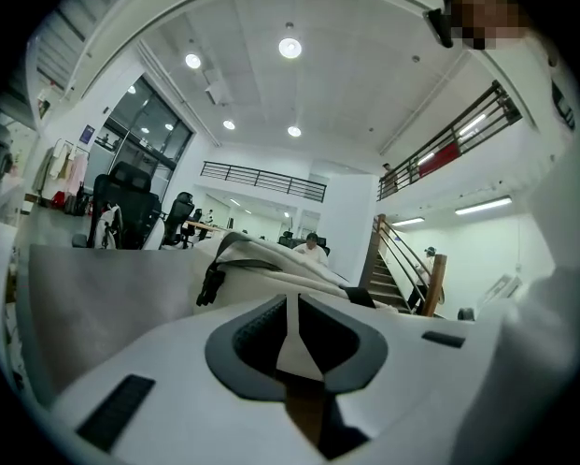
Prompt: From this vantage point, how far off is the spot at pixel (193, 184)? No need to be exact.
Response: Approx. 555 centimetres

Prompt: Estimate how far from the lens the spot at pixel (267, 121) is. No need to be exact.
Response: Approx. 499 centimetres

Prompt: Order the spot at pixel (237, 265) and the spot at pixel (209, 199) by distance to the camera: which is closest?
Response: The spot at pixel (237, 265)

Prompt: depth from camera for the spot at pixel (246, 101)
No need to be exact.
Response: Approx. 407 centimetres

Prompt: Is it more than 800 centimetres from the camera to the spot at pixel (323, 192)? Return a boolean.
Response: False

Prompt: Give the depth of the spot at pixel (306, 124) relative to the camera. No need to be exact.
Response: Approx. 489 centimetres

